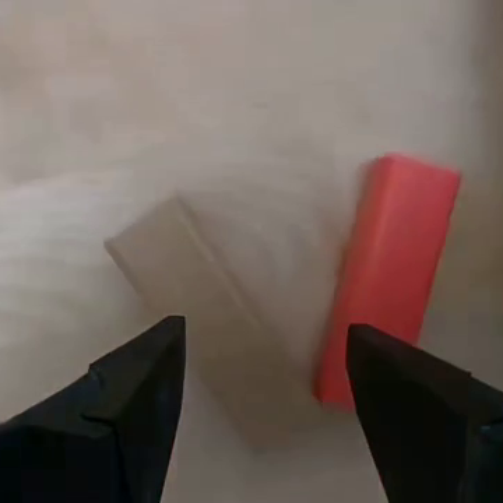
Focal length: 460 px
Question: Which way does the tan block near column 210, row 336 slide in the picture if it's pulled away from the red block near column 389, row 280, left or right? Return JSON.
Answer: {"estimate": "left"}

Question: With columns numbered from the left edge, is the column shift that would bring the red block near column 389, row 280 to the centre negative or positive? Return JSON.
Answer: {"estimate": "negative"}

